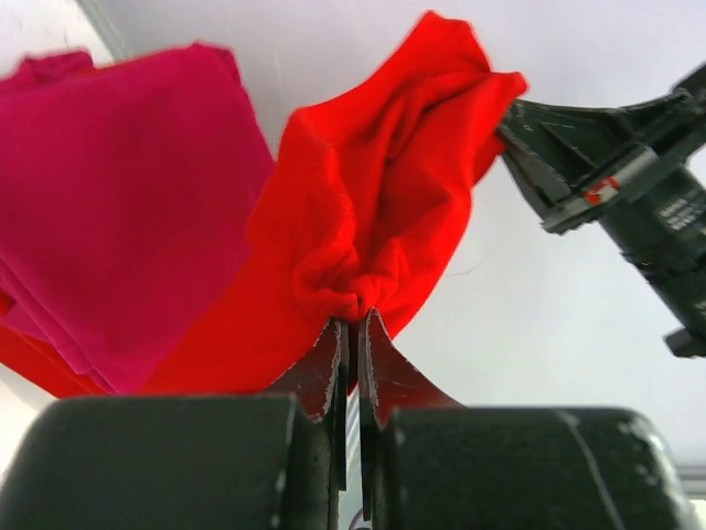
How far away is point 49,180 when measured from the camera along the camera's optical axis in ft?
0.835

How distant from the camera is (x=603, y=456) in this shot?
1.21 inches

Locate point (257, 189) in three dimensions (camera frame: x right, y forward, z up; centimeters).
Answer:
(-8.7, 37.0, 6.6)

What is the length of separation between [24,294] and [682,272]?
1.281 ft

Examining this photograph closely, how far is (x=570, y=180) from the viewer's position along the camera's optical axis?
26.4 cm

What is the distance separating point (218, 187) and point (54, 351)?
163 mm

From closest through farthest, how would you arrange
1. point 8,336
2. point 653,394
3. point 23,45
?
point 8,336 < point 23,45 < point 653,394

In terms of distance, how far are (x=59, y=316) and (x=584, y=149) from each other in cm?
34.3

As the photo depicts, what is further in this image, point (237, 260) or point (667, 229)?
point (237, 260)

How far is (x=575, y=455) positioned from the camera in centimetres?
3.2

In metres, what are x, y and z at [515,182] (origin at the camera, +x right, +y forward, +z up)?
(0.108, 0.296, 0.058)

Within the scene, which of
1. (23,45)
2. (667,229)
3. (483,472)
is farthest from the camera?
(23,45)

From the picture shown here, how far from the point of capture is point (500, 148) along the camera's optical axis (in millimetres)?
283

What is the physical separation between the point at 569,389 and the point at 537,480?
668 mm

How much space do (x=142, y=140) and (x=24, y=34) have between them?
199 mm

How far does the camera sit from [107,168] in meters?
0.284

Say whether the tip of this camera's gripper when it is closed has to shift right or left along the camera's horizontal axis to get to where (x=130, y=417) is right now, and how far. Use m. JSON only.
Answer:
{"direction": "left", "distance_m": 0.016}

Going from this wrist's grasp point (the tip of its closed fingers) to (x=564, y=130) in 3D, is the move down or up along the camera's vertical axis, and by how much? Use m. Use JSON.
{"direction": "up", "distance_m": 0.105}

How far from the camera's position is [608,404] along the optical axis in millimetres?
607

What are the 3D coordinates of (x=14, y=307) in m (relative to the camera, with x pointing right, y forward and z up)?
(-0.211, 0.262, -0.025)

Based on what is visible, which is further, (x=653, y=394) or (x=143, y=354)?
(x=653, y=394)

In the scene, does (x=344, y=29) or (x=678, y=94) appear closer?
(x=678, y=94)

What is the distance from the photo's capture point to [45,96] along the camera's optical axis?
0.847ft

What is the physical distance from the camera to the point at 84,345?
0.276 meters

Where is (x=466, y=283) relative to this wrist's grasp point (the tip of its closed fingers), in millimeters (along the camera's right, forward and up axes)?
(141, 415, -3)

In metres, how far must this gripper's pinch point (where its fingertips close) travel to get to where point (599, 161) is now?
0.206
